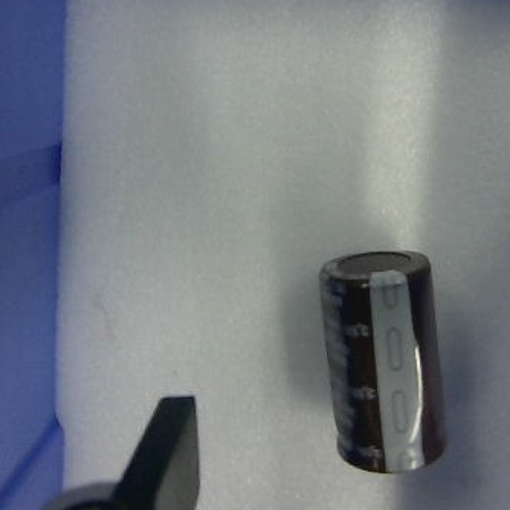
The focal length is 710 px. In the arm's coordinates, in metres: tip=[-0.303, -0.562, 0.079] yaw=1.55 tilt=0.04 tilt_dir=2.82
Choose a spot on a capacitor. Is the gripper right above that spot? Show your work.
Capacitor: pixel (377, 296)
Where the gripper would land: (369, 381)
Error right in the image ≈ 0.003 m
Error up in the image ≈ 0.022 m
Image right, in the arm's axes = (cos(yaw), sin(yaw)) = (cos(1.55), sin(1.55)) = (0.021, 1.000)
Image up, in the arm's axes = (-sin(yaw), cos(yaw)) = (-1.000, 0.021)
Move = error right · image right + error up · image up = 0.003 · (0.021, 1.000) + 0.022 · (-1.000, 0.021) = (-0.022, 0.003) m
New position = tip + move = (-0.303, -0.562) + (-0.022, 0.003) = (-0.325, -0.559) m
Distance to move = √((-0.022)² + 0.003²) = 0.022 m
Lined up (within 0.02 m)? 0.022 ≥ 0.02, so no
